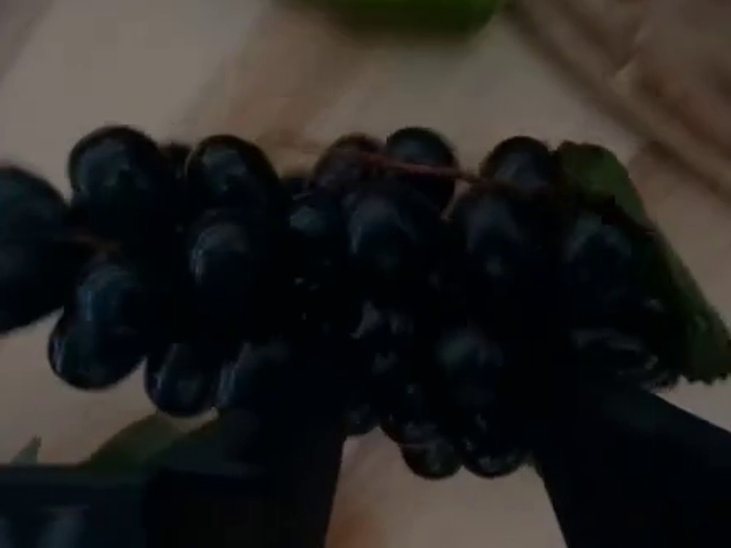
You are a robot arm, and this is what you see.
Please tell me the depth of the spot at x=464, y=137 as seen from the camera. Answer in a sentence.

The camera sees the spot at x=464, y=137 at a depth of 14 cm.

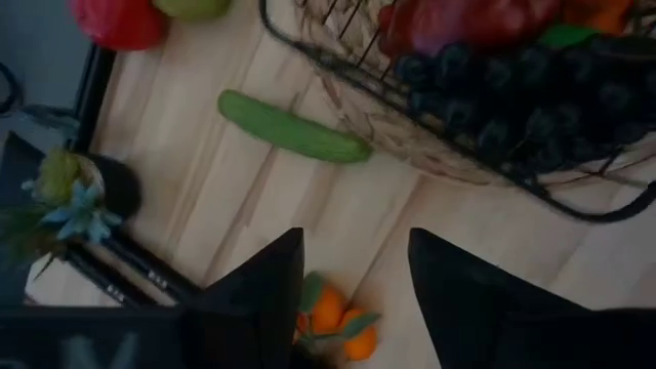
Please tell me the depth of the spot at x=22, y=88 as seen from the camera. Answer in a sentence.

The camera sees the spot at x=22, y=88 at a depth of 159 cm.

